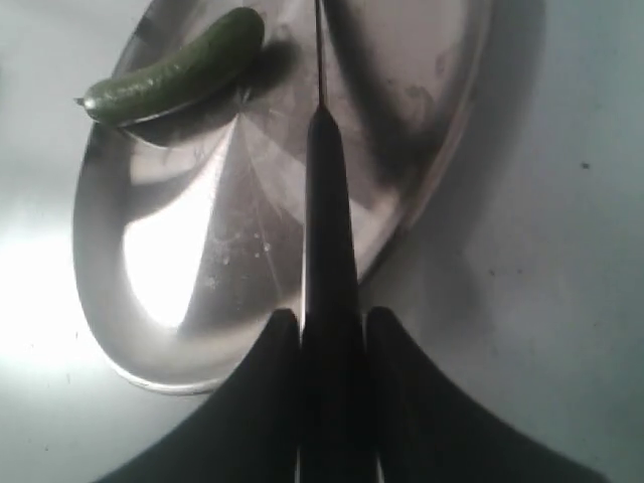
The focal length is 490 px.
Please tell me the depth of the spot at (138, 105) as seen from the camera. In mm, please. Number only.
274
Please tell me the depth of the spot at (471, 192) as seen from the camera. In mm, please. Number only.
156
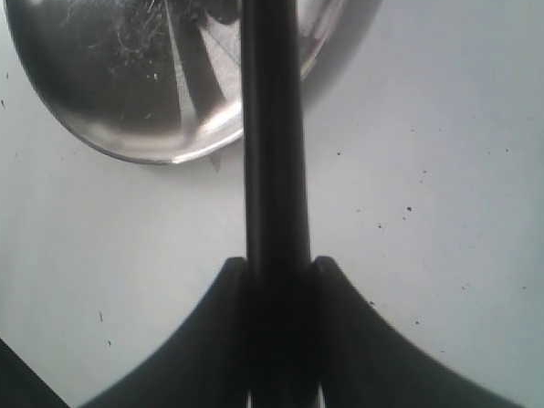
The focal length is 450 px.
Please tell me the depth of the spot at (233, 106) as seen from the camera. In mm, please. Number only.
240
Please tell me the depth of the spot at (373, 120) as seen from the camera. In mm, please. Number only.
209
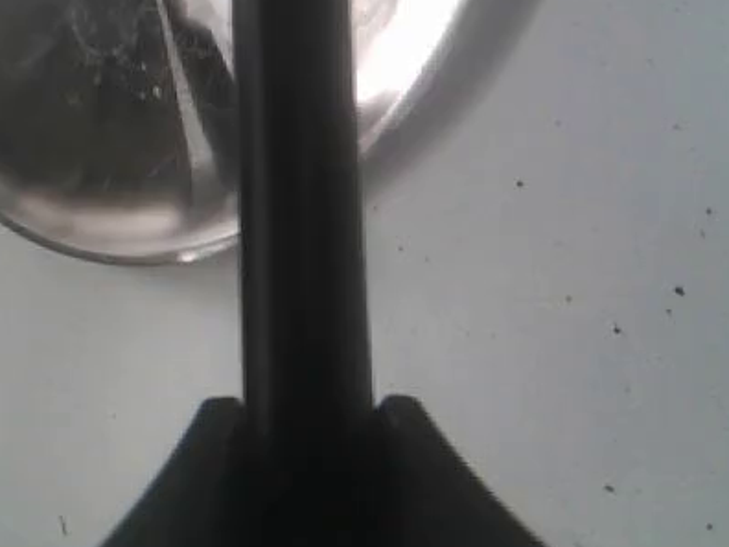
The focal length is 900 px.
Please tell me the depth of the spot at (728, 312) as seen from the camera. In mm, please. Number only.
206
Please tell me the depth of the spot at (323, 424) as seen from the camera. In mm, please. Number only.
106
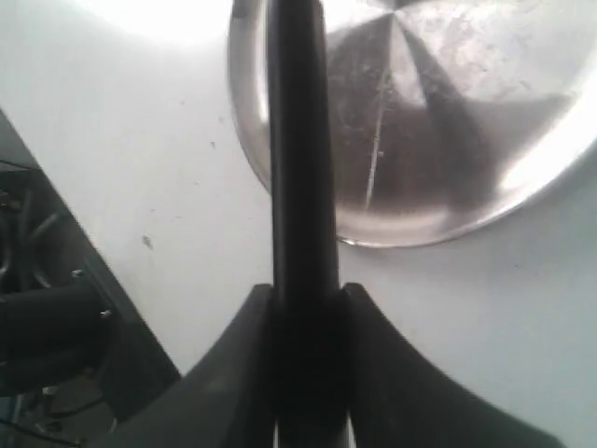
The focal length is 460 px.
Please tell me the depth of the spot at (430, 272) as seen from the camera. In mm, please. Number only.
246
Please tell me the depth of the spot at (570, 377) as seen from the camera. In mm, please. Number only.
202
